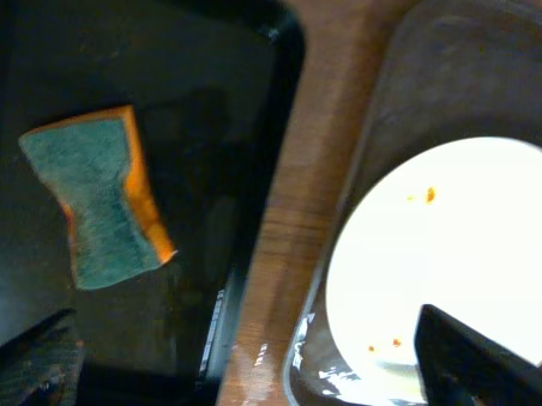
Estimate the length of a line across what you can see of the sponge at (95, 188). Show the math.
True span ≈ 9.2 cm
Opposite edges: (73, 118), (124, 279)
Span in pixels = √((124 − 73)² + (279 − 118)²) = 169 px
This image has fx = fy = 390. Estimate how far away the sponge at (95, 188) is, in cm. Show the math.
Distance = focal length × true span ÷ span in pixels = 390 × 9.2 ÷ 169 = 21.2 cm
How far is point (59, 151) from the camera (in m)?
0.199
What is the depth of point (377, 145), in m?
0.250
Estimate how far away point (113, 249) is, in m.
0.218
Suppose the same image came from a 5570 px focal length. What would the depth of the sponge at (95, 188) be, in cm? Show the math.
Distance = focal length × true span ÷ span in pixels = 5570 × 9.2 ÷ 169 = 303.2 cm
